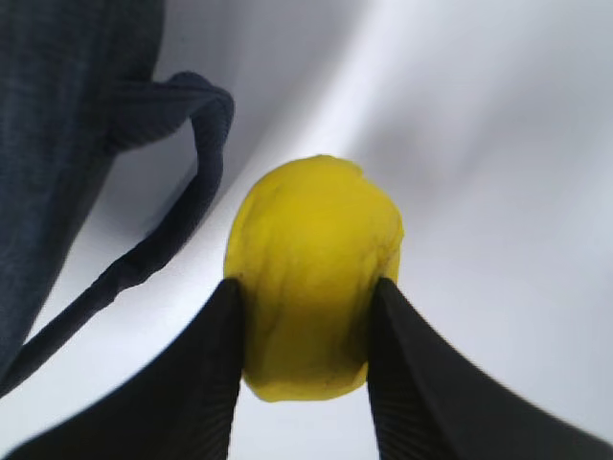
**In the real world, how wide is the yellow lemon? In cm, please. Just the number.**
3.8

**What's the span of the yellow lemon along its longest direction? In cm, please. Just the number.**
6.3

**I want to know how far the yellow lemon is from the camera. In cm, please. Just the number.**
10.8

